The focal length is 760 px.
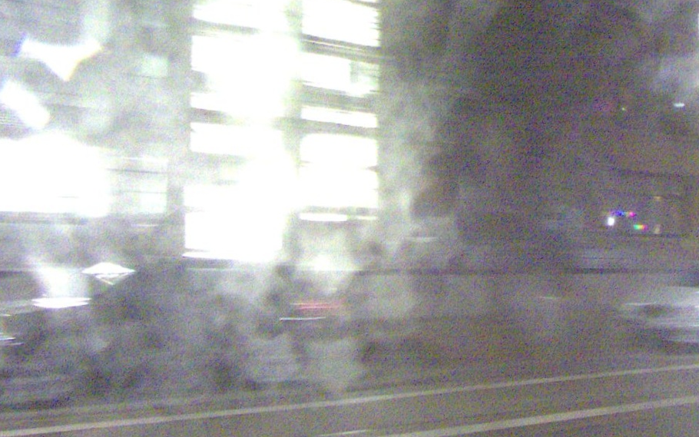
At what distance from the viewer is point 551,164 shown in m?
20.3

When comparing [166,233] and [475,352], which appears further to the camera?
[166,233]

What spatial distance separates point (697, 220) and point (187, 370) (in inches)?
1207

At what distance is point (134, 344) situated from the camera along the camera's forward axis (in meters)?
7.71

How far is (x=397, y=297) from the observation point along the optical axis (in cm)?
1470

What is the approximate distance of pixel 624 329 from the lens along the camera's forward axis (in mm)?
12533

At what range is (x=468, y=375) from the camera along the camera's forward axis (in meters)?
9.42

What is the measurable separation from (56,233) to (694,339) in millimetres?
15726

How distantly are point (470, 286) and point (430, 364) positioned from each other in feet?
20.2

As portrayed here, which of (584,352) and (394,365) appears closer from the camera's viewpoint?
(394,365)

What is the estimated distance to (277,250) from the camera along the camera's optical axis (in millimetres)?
19700

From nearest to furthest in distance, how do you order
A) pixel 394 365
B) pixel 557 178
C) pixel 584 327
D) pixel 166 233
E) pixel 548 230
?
pixel 394 365 < pixel 584 327 < pixel 166 233 < pixel 548 230 < pixel 557 178

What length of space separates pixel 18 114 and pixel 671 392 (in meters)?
16.1

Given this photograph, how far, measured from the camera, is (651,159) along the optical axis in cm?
3101

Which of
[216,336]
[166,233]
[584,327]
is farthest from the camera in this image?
[166,233]

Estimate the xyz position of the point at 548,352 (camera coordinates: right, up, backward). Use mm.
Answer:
(2805, -1817, -10472)

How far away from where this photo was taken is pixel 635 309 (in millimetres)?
12502

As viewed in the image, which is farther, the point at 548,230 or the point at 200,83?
the point at 548,230

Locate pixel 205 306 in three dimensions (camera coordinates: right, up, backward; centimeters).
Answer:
(-152, -91, -815)

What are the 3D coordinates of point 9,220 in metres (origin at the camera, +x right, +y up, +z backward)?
(-8.56, -0.06, -19.70)

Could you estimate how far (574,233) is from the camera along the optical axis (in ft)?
63.8

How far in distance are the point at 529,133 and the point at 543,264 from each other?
205 inches

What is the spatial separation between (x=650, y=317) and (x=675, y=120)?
2292 centimetres
